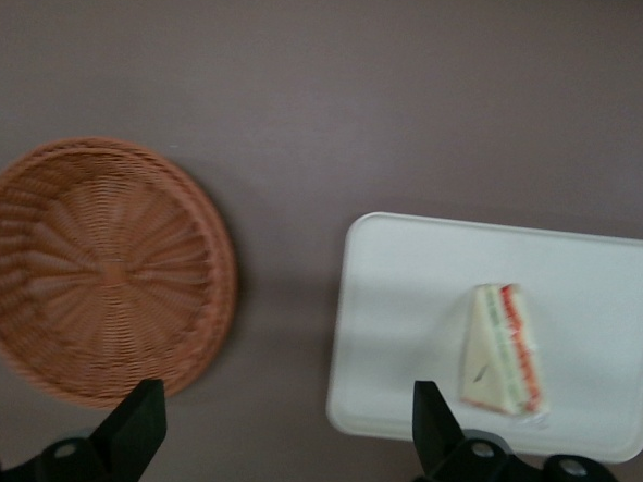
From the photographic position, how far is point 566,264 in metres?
0.481

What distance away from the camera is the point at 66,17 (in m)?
0.475

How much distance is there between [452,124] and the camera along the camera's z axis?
1.545 feet

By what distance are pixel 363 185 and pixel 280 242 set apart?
0.116m

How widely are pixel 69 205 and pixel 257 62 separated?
0.266 metres

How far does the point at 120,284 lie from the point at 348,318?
0.879 ft

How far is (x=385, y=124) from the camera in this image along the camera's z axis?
0.473 m

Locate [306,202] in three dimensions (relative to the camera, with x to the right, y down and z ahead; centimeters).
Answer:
(-1.7, -4.3, 48.5)

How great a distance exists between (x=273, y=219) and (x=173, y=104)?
17.1cm

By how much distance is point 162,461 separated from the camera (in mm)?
520

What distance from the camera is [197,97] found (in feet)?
1.567

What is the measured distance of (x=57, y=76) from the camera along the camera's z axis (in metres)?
0.481

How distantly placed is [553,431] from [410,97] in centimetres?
43.0

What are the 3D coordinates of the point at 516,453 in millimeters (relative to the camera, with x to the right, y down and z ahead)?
(236, 258, 502)

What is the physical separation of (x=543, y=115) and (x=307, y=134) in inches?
10.34

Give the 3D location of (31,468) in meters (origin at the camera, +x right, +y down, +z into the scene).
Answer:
(-0.071, 0.056, 0.102)

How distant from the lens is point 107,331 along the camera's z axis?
0.493 metres

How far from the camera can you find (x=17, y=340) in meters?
0.471

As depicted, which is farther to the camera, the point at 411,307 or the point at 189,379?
the point at 411,307

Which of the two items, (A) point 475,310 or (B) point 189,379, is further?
(A) point 475,310
